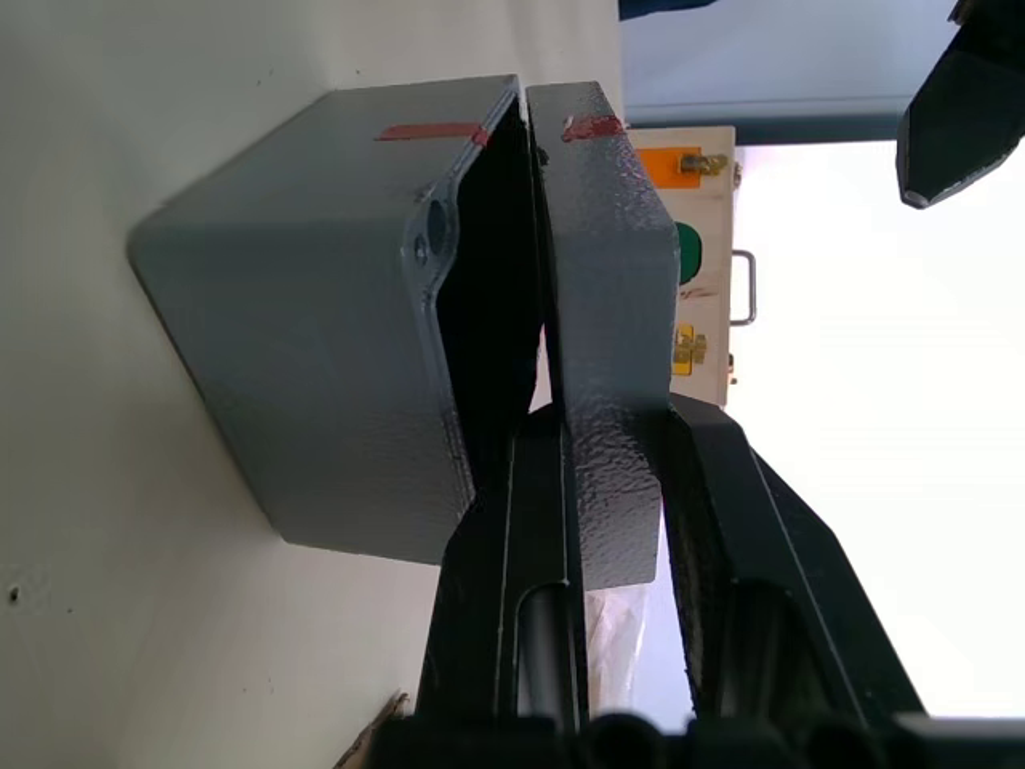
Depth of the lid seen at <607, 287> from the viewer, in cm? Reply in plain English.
The lid seen at <607, 287> sits 8.3 cm from the camera.

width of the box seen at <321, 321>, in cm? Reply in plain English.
From the image, the width of the box seen at <321, 321> is estimated at 7.1 cm.

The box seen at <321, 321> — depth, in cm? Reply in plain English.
The camera sees the box seen at <321, 321> at a depth of 8.2 cm.

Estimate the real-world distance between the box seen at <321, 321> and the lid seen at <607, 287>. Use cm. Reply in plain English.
The Euclidean distance from the box seen at <321, 321> to the lid seen at <607, 287> measures 3.8 cm.

